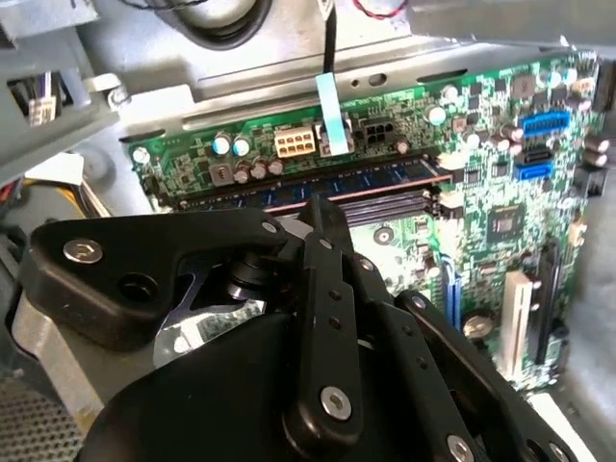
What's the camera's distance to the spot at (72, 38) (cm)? Roughly 16.5 centimetres from the viewpoint.
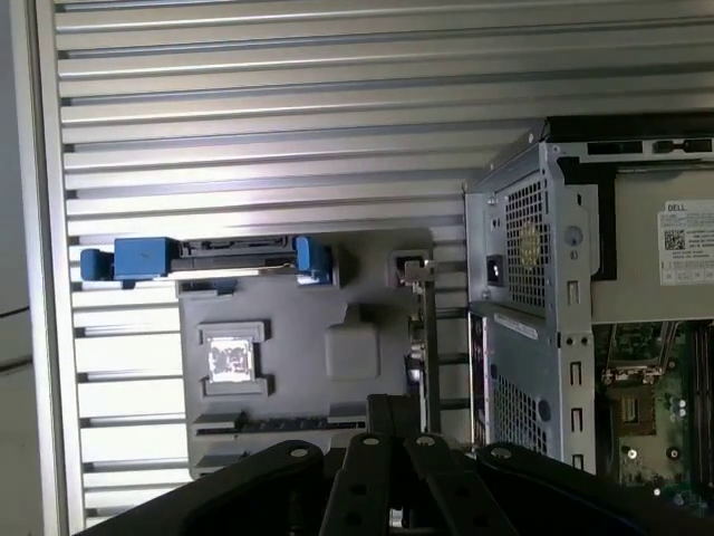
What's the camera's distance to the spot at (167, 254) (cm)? Roughly 22.1 centimetres from the viewpoint.
